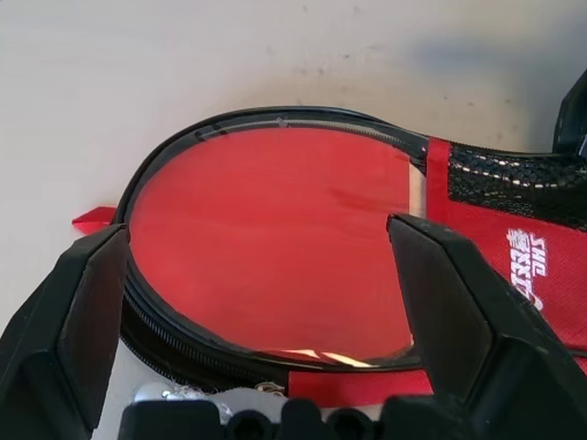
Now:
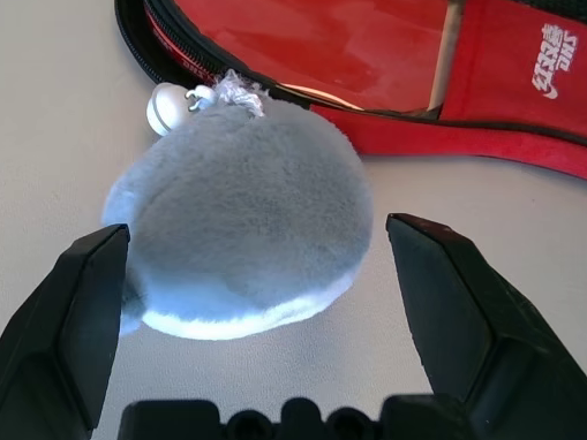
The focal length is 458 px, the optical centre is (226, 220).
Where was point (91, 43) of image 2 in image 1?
hidden
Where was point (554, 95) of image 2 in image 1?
[539, 306]
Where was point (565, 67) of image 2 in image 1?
[542, 272]
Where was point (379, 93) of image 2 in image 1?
[361, 336]
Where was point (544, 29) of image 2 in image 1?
[509, 235]
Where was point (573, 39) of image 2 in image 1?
[541, 242]
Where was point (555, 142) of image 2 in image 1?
hidden
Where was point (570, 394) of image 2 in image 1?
on the gripper
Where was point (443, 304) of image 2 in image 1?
on the gripper
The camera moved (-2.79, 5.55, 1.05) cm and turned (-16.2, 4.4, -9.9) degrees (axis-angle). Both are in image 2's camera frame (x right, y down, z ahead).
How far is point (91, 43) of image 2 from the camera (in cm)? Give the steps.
Same point in image 1: hidden, so can't triangulate
Depth ~ 22.0 cm
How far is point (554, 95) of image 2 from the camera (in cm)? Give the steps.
Same point in image 1: (539, 306)
Lens distortion: small
Corrected for the turn = (539, 306) rotated by (16.2, -4.4, 9.9) degrees = (475, 221)
Disparity in y = 221 - 95 = 126 px
Pixels from centre = 221 - 220 = 1 px
Depth = (focal length * move down - pixels from centre * move ahead) / disparity = (458 * 5.55 - 1 * 1.05) / 126 = (2541.9 - 1.05) / 126 = 2540.85 / 126 = 20.2 cm
